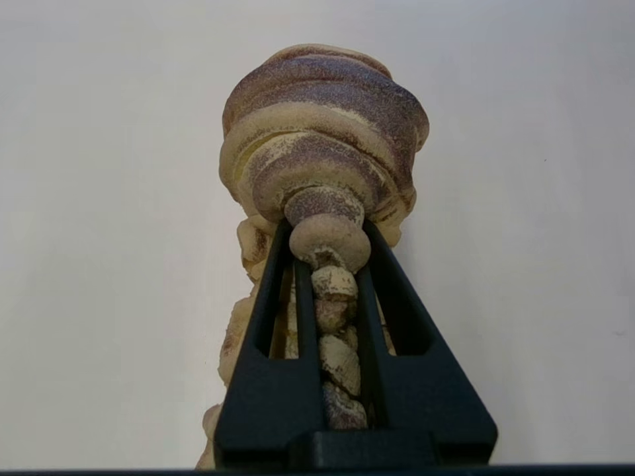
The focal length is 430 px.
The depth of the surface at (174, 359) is 7.7 inches.
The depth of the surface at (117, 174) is 9.5 inches.
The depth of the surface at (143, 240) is 8.8 inches.
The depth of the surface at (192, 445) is 7.1 inches.
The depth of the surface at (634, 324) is 7.9 inches.
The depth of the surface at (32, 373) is 7.6 inches.
